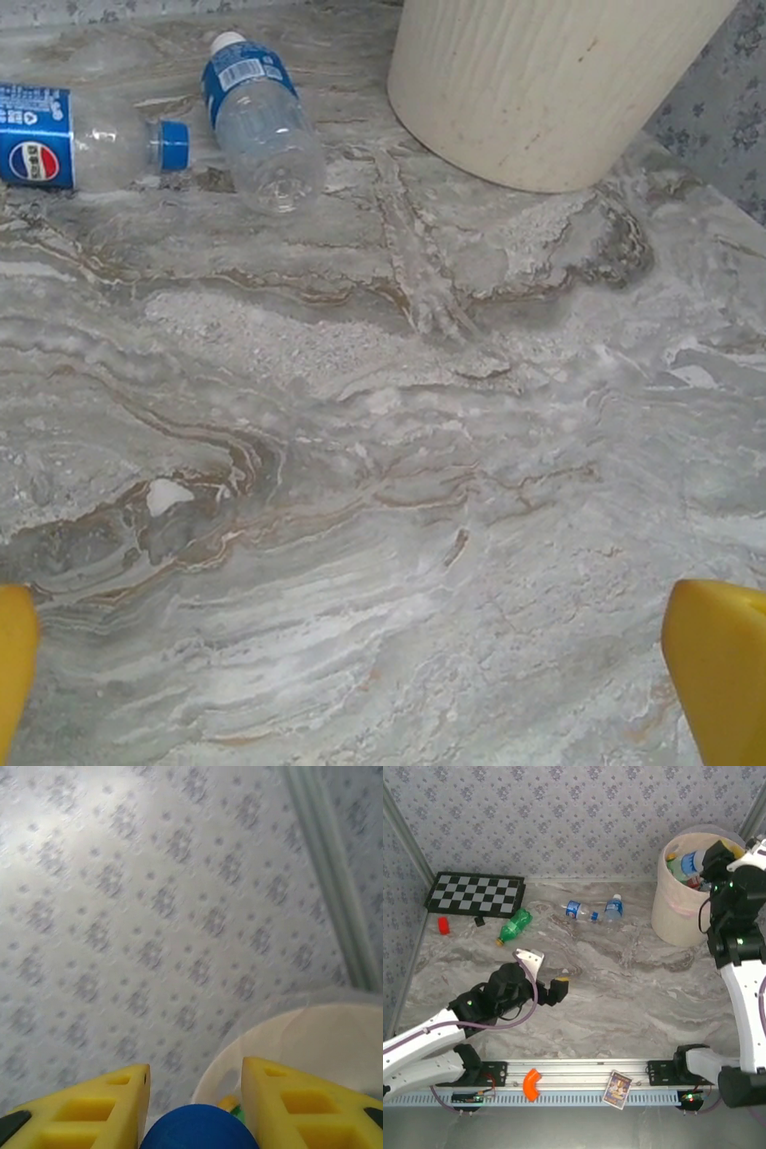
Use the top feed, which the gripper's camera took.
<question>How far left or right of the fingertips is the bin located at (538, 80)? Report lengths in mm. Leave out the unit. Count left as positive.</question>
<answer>-134</answer>
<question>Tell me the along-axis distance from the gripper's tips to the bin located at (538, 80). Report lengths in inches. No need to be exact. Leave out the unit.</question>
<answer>16</answer>
